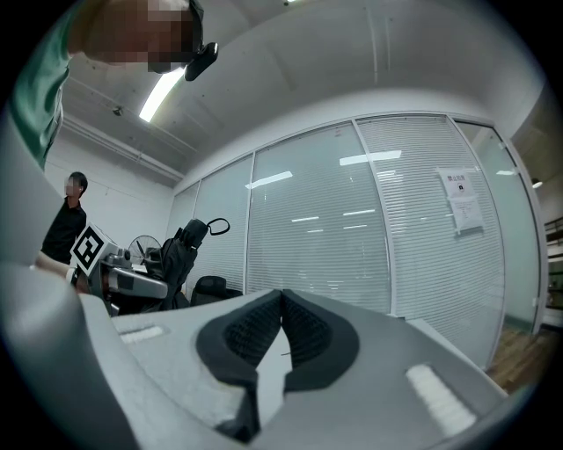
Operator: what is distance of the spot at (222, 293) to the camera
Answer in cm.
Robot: 98.6 centimeters.
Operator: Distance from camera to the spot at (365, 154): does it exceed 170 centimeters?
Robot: No.
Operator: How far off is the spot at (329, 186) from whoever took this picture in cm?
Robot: 98.0 centimeters.
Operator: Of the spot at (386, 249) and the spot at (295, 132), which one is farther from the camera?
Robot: The spot at (295, 132).
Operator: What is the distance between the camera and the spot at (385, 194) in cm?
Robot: 78.2 centimeters.
